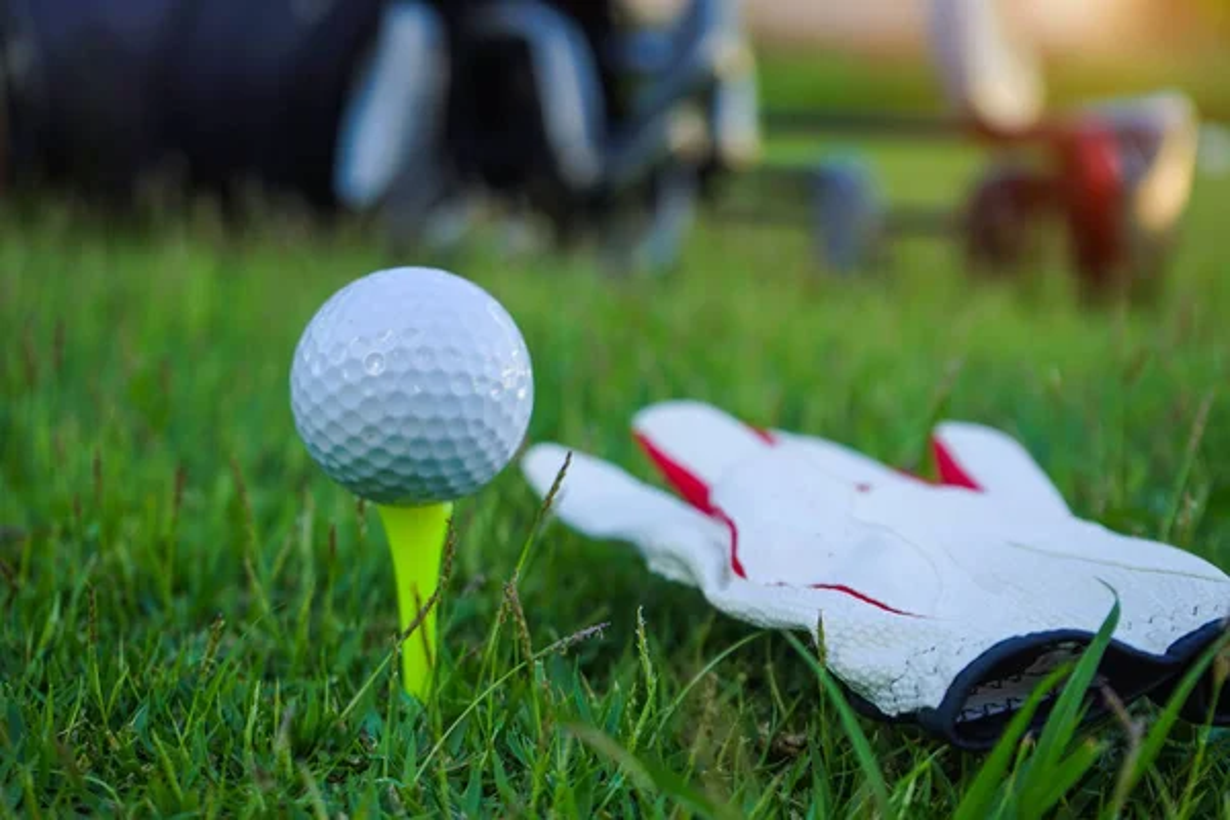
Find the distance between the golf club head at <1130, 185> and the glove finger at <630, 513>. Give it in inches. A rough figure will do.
17 inches

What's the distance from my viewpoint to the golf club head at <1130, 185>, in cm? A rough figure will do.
74 centimeters

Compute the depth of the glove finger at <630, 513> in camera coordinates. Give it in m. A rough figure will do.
0.36 meters

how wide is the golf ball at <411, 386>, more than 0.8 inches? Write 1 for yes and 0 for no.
1

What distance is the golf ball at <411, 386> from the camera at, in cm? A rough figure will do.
31 centimeters

